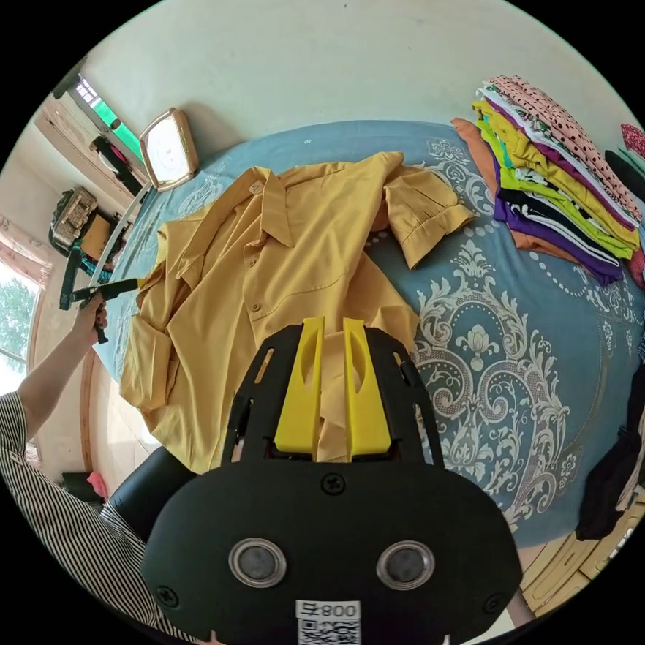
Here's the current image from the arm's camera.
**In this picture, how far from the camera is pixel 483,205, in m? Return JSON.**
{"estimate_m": 0.282}

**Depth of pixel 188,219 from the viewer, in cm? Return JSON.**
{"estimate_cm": 47.4}

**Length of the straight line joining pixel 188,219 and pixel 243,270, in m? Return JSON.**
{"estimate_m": 0.316}

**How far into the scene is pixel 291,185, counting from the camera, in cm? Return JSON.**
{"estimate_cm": 41.6}

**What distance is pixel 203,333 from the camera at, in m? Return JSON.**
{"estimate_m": 0.355}

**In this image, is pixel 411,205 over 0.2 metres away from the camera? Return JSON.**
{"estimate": true}

